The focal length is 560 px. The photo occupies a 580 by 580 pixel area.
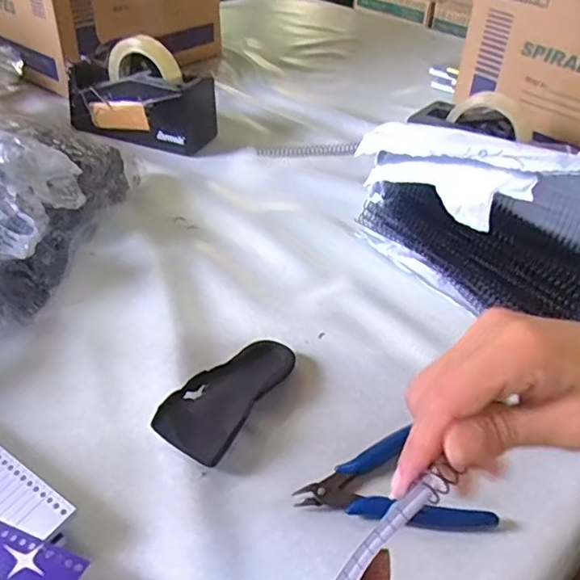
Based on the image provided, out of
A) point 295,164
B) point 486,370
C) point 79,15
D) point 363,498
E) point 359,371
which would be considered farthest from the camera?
point 79,15

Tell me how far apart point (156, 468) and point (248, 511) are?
7.1 cm

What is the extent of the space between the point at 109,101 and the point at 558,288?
0.582 meters

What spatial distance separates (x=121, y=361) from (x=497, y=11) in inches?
21.92

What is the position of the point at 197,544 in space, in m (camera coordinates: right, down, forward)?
(-0.056, 0.153, 0.335)

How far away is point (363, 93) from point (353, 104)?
0.201 feet

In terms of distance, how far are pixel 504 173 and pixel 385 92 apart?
1.692 feet

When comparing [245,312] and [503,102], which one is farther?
[503,102]

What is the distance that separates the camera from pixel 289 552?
13.28 inches

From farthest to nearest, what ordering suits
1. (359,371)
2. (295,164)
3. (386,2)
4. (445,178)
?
(386,2) > (295,164) > (445,178) > (359,371)

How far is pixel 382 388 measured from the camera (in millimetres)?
435

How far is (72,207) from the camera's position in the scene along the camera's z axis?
574 mm

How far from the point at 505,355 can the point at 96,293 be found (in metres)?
0.403

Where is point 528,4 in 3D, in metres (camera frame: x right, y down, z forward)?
(0.259, -0.310, 0.606)

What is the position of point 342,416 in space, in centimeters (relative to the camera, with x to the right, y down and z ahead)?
(3.9, 9.4, 41.6)

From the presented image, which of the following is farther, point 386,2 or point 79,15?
point 386,2

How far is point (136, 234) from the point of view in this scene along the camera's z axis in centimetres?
58.6

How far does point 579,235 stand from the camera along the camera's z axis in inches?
20.91

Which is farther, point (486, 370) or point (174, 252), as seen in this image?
point (174, 252)

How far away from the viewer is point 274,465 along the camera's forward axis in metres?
0.383

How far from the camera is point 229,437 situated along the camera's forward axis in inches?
15.04

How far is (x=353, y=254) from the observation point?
56.9 cm

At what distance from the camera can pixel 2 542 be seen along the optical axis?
1.034 feet
